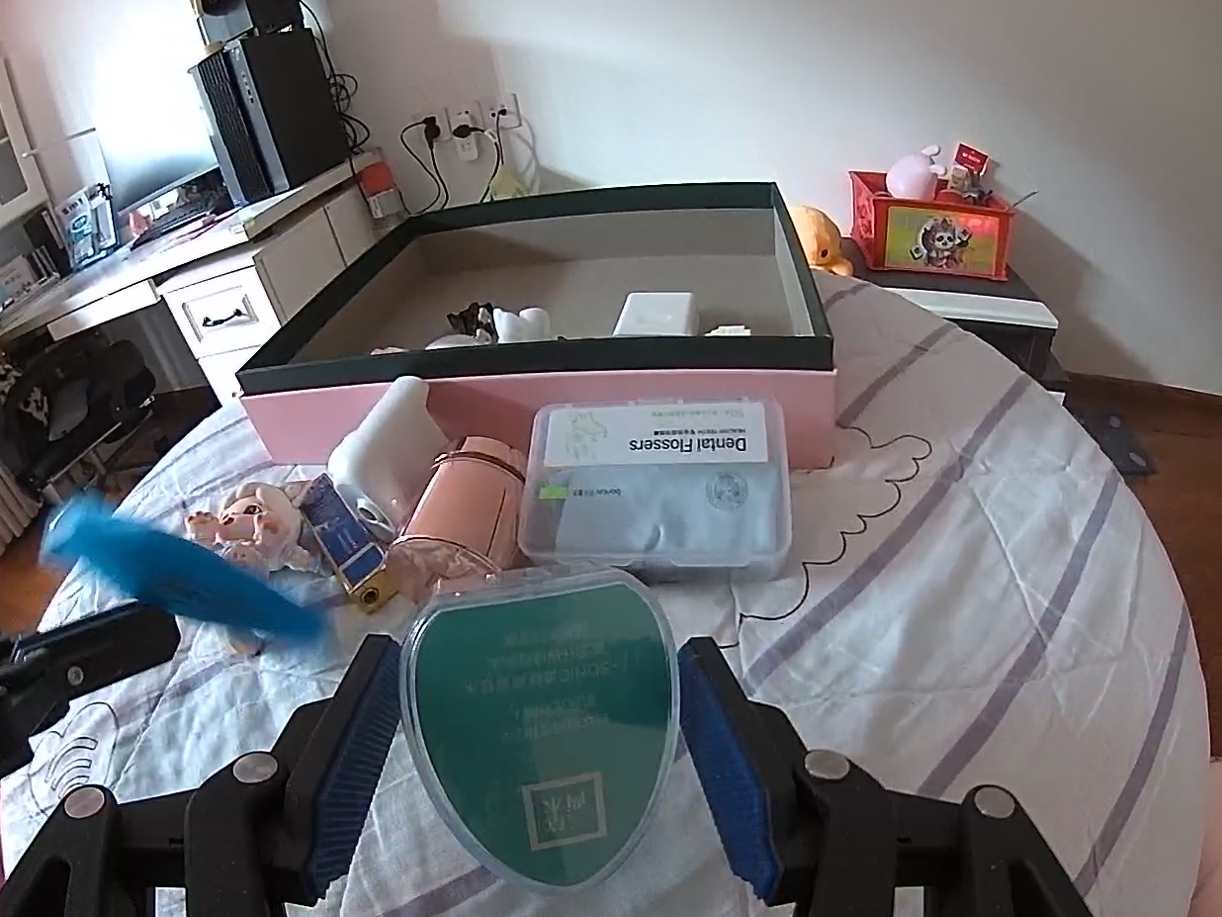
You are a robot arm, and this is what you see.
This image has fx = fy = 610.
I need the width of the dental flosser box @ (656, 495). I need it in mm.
57 millimeters
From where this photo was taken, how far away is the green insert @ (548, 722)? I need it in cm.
10.9 centimeters
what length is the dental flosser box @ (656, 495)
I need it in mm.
87 millimeters
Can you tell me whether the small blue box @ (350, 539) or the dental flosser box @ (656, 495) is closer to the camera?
the dental flosser box
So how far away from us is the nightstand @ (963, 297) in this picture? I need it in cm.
89.6 centimeters
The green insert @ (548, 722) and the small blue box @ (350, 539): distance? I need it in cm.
15.1 centimeters
